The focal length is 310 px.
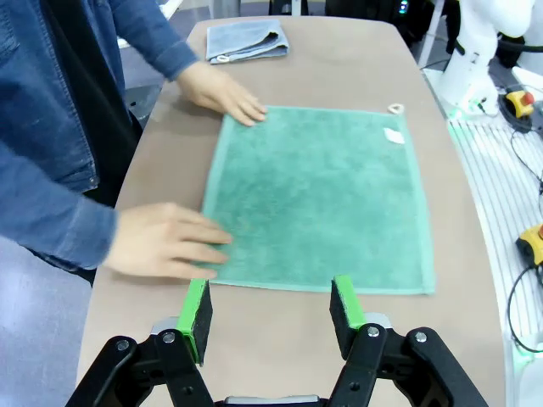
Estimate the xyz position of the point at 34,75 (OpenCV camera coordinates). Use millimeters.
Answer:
(-286, -163, 268)

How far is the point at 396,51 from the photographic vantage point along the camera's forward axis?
68.1 cm

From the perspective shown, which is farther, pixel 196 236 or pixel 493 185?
pixel 493 185

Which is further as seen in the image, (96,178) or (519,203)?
(519,203)

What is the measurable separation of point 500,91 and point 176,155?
102.0 cm

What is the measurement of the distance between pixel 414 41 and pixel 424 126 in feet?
8.694

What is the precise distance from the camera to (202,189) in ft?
1.550

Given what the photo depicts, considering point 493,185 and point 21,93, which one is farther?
point 493,185

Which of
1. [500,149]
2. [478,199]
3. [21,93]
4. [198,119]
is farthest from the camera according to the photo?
[500,149]

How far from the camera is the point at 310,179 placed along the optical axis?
47.3cm

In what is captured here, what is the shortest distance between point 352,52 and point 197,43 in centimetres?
40.5

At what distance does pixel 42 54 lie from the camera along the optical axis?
264 mm

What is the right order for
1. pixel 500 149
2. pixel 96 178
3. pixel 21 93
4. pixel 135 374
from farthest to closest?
pixel 500 149 > pixel 96 178 > pixel 21 93 > pixel 135 374

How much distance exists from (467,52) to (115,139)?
84.0cm

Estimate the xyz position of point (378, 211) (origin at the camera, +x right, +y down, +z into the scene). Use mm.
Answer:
(161, 3, 439)

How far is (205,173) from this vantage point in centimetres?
48.9

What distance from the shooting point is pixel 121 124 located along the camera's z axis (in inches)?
18.49

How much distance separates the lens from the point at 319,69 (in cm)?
63.0

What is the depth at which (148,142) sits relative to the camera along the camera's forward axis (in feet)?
1.759

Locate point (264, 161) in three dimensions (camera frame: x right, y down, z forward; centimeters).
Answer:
(-1.0, -7.8, 49.4)

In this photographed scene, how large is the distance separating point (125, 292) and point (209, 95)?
0.355 meters

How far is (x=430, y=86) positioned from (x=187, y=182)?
771mm

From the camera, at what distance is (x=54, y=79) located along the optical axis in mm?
298
